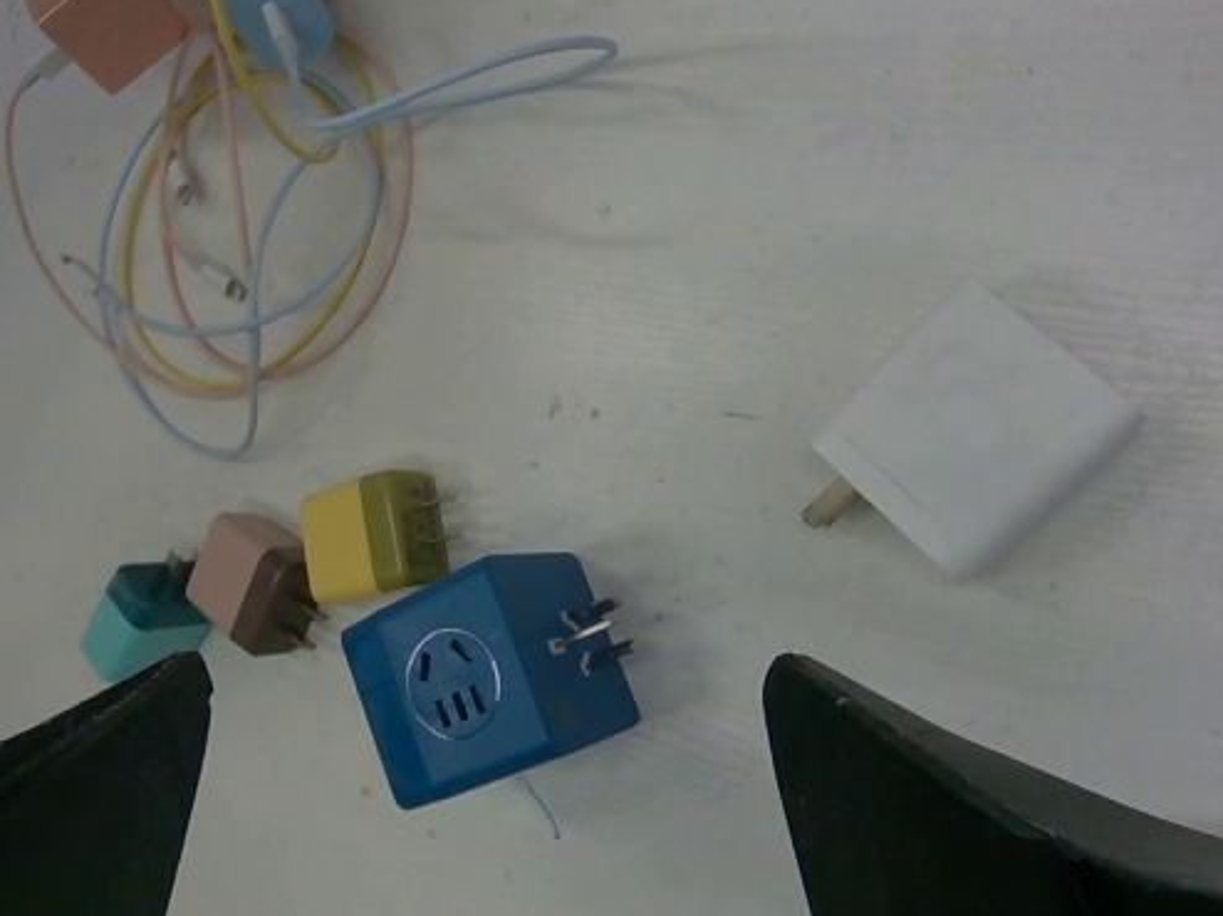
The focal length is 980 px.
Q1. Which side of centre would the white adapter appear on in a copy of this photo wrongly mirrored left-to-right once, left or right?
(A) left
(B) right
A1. A

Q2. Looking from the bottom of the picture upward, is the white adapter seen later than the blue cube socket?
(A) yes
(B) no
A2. A

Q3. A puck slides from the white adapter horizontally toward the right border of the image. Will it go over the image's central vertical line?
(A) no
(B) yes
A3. A

